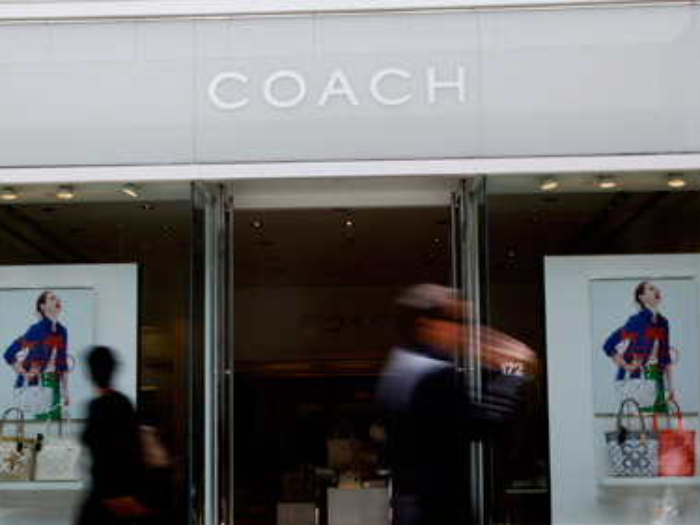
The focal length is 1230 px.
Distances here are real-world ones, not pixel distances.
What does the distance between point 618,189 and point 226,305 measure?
215cm

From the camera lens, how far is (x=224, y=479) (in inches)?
257

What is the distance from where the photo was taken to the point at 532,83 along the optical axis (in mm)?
6100

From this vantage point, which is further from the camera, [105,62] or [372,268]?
[372,268]

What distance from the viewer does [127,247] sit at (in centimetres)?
626

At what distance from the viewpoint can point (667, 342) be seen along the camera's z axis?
6.15 meters

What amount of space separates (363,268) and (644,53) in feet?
21.3

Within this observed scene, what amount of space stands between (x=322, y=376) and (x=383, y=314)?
137 centimetres

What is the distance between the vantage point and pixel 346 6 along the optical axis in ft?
20.4

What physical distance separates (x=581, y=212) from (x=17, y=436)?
3061 millimetres

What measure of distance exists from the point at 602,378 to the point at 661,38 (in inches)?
67.3

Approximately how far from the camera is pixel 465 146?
6090mm

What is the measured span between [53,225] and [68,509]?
4.73 ft

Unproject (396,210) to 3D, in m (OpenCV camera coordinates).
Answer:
(0.27, -0.30, 7.16)

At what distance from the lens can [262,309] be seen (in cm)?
1442

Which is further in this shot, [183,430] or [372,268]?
[372,268]

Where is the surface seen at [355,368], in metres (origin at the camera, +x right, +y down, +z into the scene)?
(0.07, 1.32, 15.31)

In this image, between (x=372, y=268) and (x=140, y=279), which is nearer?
(x=140, y=279)

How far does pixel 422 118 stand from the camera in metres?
6.10

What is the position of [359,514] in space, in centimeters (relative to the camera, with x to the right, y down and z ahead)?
(8, 212, 1039)

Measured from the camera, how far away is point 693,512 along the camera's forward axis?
6045mm
